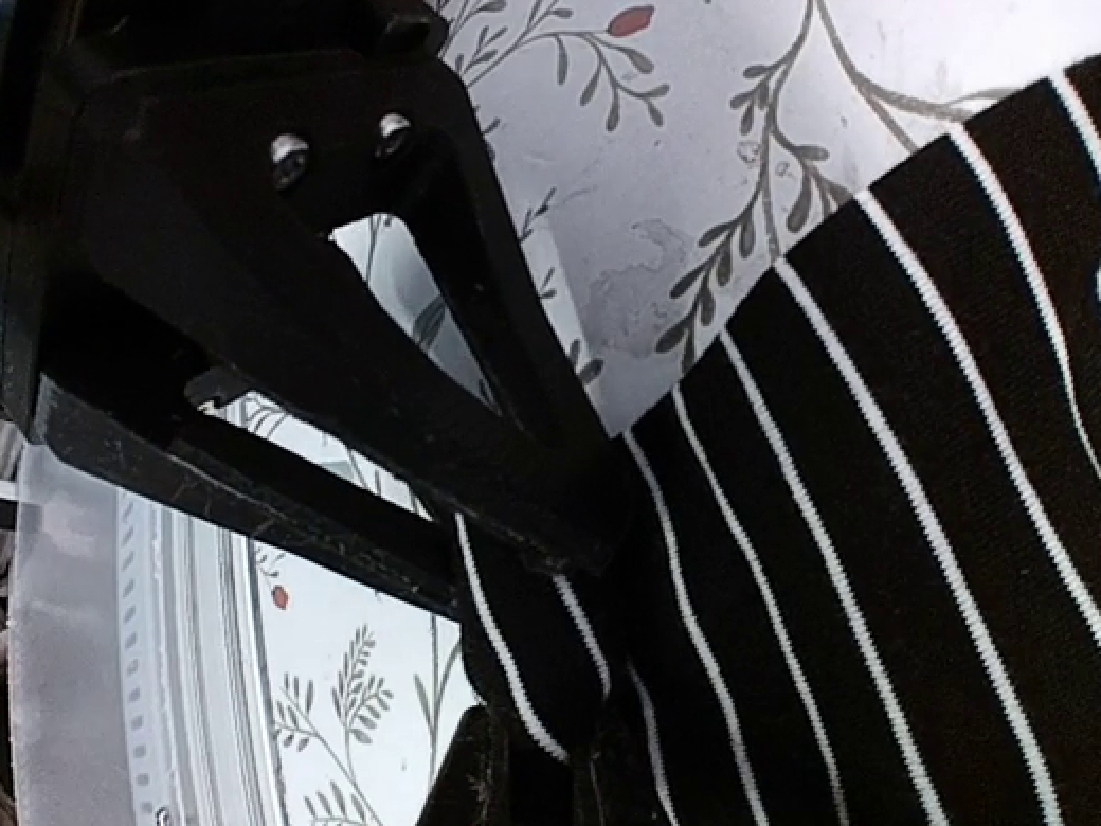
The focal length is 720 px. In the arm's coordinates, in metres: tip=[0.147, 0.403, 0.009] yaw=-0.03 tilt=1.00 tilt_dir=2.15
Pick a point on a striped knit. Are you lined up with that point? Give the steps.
Striped knit: at (896, 630)
Where the gripper would land if lowered vertically: (544, 734)
Error right in the picture ≈ 0.050 m
Error up in the picture ≈ 0.013 m
Picture right, in the arm's axes = (cos(yaw), sin(yaw)) = (cos(-0.03), sin(-0.03)) = (1.000, -0.030)
Picture up, in the arm's axes = (-sin(yaw), cos(yaw)) = (0.030, 1.000)
Move = error right × picture right + error up × picture up = 0.050 × (1.000, -0.030) + 0.013 × (0.030, 1.000) = (0.050, 0.011) m
Goal = tip + move = (0.147, 0.403) + (0.050, 0.011) = (0.197, 0.414) m
Distance to move = √(0.050² + 0.011²) = 0.051 m
Lined up (within 0.02 m)? 0.051 ≥ 0.02, so no
